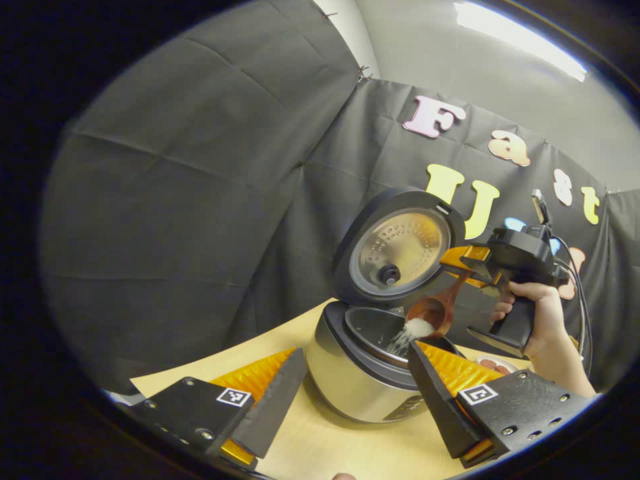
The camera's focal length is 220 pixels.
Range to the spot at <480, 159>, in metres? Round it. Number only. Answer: 0.76
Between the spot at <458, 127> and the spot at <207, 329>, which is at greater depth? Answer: spot at <458, 127>
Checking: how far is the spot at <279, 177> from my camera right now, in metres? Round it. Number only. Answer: 0.85
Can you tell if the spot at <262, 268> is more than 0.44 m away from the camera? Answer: Yes.
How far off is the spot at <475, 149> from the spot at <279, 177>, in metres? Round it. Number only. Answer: 0.97
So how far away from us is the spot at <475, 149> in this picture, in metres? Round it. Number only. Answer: 0.78
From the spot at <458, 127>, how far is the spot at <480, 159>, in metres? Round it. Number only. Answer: 0.25
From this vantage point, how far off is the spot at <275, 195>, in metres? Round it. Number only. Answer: 0.86
